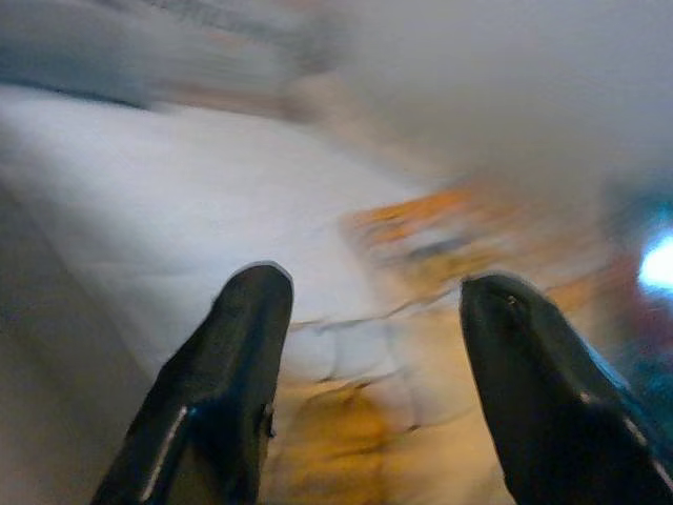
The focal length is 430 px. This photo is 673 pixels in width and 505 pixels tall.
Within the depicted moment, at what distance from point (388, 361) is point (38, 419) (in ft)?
2.399

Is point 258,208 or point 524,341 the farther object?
point 258,208

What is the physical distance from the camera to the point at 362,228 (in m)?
0.890

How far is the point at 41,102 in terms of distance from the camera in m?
0.879

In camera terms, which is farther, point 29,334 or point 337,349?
point 29,334

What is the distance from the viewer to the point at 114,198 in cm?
74.5

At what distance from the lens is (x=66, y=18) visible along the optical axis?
0.895m

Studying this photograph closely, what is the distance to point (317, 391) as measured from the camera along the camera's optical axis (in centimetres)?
48.0

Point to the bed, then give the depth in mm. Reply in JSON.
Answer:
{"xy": [157, 200], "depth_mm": 750}

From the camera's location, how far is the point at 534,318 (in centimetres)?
7.5

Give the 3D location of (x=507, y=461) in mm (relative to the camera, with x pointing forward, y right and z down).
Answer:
(76, 29, 36)

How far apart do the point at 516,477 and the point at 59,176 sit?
2.987ft

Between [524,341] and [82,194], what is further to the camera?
[82,194]

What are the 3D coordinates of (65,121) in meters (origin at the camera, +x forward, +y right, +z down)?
(0.850, -0.557, -0.274)

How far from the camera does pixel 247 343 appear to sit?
6.9cm

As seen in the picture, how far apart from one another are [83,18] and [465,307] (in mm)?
1146

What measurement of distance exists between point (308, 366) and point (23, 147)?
2.382ft

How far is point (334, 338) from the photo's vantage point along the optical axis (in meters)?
0.533
